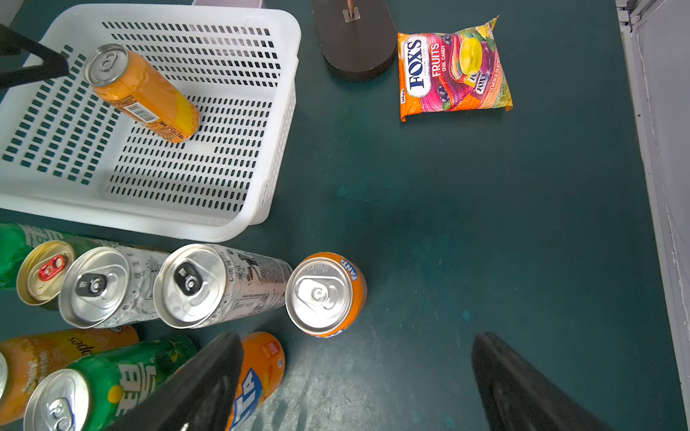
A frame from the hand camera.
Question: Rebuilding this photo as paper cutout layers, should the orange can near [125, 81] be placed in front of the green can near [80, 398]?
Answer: no

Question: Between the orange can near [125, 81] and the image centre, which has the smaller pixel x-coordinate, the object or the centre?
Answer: the object

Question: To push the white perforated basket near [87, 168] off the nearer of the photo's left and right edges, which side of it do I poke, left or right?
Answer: right

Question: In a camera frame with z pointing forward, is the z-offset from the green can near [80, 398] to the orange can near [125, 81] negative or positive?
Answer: positive

